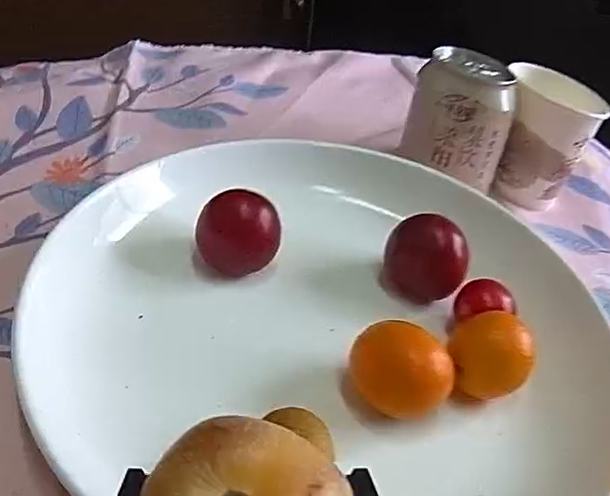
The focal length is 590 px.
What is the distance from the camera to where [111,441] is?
7.33 inches

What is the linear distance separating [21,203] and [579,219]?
36.2 cm

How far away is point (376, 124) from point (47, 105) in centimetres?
24.4

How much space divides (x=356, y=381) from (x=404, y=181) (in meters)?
0.147

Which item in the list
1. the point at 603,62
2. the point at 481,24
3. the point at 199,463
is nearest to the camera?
the point at 199,463

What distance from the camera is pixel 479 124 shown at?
13.18 inches

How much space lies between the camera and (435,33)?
1.067 metres

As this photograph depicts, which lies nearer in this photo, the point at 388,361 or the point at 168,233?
the point at 388,361

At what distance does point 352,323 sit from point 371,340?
4.6cm

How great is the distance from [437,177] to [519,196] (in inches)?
3.62

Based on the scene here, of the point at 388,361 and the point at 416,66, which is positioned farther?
the point at 416,66

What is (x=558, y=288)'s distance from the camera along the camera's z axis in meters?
0.277

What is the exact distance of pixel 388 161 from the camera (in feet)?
1.088

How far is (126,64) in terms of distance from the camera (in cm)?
44.8

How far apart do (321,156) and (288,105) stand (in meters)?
0.128

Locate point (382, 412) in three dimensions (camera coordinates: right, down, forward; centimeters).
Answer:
(3.0, 6.2, 21.6)

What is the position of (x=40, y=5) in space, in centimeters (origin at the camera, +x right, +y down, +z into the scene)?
(-44.6, -44.6, 89.4)

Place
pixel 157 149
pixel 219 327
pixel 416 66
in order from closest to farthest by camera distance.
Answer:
pixel 219 327, pixel 157 149, pixel 416 66

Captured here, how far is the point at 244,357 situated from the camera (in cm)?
23.7

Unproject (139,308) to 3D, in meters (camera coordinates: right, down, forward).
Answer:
(-0.072, 0.025, 0.245)

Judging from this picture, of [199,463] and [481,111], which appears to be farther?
[481,111]

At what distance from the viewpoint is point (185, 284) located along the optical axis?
263 millimetres

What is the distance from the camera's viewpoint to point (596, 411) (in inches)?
8.64
